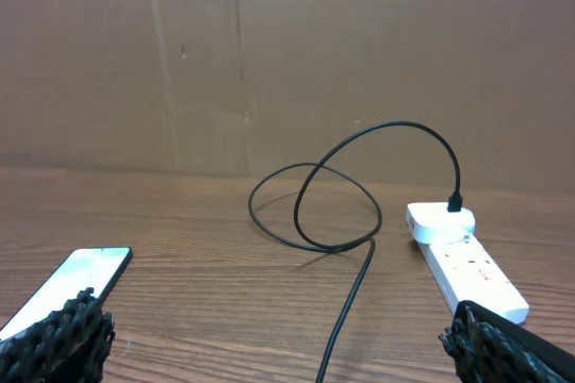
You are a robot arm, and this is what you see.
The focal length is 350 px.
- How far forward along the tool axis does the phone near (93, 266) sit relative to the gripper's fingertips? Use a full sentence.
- Along the gripper's pointing direction, the phone near (93, 266) lies ahead of the fingertips by 10.0 inches.
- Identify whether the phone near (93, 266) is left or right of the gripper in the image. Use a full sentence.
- The side of the gripper that the phone near (93, 266) is on is the left.
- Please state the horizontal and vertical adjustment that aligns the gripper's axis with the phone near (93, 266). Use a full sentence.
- It's 8.9 inches to the left and 6.9 inches down in the gripper's frame.
